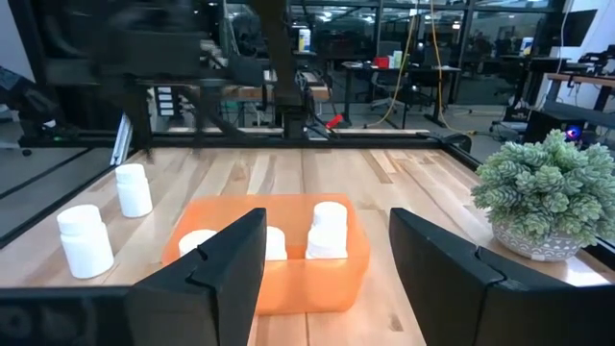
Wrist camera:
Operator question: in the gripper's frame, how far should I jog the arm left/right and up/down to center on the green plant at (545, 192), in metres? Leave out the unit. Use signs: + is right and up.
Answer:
0.244, -0.080
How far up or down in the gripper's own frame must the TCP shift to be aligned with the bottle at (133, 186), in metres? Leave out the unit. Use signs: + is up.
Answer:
-0.119
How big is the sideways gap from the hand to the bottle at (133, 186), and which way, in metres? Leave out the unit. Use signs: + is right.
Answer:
-0.254
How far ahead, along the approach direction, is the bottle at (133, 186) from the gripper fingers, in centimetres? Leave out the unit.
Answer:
30.8
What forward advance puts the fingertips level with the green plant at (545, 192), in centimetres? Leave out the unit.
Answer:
20.4
